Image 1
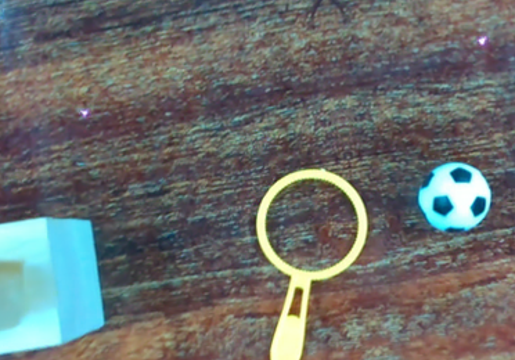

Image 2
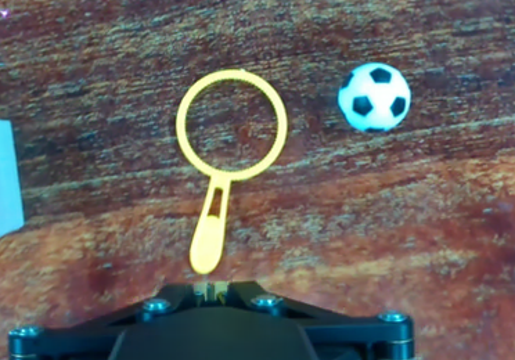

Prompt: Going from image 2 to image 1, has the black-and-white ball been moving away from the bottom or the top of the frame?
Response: The top.

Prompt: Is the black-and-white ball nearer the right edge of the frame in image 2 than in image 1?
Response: No.

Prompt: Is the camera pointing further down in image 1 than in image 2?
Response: No.

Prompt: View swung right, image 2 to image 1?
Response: No.

